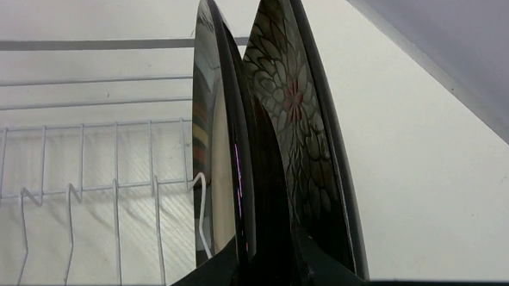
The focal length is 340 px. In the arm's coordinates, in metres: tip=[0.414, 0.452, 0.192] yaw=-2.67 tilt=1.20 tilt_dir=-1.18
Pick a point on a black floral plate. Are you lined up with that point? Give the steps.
Black floral plate: pixel (284, 69)
Spot straight below the gripper: (239, 268)
Offset right in the image ≈ 0.005 m
Offset up in the image ≈ 0.080 m
Image right, in the arm's axes = (cos(yaw), sin(yaw)) = (cos(-2.67), sin(-2.67)) = (-0.891, -0.454)
Image up, in the arm's axes = (-sin(yaw), cos(yaw)) = (0.454, -0.891)
Move = offset right × image right + offset up × image up = 0.005 × (-0.891, -0.454) + 0.080 × (0.454, -0.891) = (0.032, -0.074) m
Target = tip + move = (0.414, 0.452) + (0.032, -0.074) = (0.446, 0.378) m
Distance to move = √(0.032² + (-0.074)²) = 0.081 m
Lined up (within 0.02 m)? 0.081 ≥ 0.02, so no
